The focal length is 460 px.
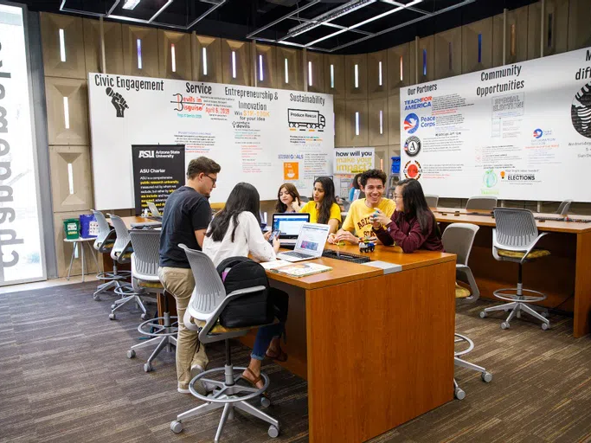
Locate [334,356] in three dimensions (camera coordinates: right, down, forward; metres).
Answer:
(0.20, 0.71, 2.41)

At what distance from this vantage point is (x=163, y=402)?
3101mm

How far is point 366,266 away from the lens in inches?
106

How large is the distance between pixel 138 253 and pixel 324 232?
1655mm

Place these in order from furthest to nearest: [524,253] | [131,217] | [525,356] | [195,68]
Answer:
[195,68] → [131,217] → [524,253] → [525,356]

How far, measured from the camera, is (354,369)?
2.50 meters

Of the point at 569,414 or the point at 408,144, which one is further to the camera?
the point at 408,144

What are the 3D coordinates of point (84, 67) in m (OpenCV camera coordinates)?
(-3.21, -2.33, 6.95)

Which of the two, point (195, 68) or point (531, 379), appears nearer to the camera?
point (531, 379)

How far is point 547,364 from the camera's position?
11.7 feet

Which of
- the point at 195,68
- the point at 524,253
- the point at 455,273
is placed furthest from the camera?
the point at 195,68

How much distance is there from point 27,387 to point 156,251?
1.35 metres

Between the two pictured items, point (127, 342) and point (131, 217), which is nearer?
point (127, 342)

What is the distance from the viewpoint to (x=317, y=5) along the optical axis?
7.07 m

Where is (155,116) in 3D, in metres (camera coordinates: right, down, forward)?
(-2.25, -1.69, 7.37)

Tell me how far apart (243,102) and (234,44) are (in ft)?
3.47

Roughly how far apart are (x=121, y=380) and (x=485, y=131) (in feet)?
21.7

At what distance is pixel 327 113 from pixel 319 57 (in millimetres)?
1169

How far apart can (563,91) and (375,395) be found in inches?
234

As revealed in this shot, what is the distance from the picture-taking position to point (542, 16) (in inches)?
272

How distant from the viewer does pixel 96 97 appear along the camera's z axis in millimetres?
6836

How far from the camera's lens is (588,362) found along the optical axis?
3.59 metres

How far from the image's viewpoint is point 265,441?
2.60 metres
